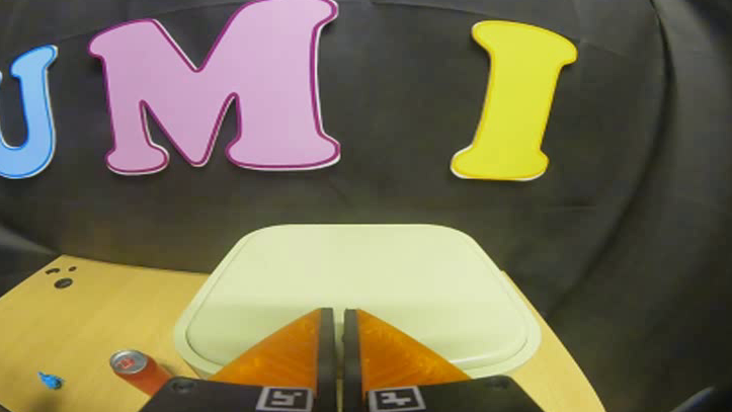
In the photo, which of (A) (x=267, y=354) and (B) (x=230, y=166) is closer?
(A) (x=267, y=354)

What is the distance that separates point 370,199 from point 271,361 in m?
0.386

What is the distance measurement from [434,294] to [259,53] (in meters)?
0.353

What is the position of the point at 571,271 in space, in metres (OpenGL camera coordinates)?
(0.511, -0.176, -0.597)

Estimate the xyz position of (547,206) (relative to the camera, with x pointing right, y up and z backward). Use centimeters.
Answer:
(34.3, 0.2, -49.8)

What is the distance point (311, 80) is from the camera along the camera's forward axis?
34.9 centimetres

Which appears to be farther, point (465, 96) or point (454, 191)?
point (454, 191)

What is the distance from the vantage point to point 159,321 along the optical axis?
0.428 m

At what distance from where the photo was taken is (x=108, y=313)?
399mm

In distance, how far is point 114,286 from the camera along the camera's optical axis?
47.9 cm

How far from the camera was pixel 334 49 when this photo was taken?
32.8 centimetres

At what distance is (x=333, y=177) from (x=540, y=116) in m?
0.341

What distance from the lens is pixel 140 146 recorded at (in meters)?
0.361

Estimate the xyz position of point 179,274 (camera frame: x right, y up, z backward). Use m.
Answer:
(-0.415, -0.175, -0.578)

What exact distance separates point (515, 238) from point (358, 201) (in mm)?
324

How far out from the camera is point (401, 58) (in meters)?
0.343

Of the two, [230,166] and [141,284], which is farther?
[141,284]

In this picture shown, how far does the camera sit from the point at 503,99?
1.245 feet

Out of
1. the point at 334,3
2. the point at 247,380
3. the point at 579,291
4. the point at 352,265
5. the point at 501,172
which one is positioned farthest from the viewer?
the point at 579,291

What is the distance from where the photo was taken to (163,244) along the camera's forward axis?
0.492m

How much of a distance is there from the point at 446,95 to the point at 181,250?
0.548 m

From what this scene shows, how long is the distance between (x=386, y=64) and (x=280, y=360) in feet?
1.219

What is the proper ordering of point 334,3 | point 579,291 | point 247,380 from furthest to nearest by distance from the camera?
point 579,291 → point 334,3 → point 247,380
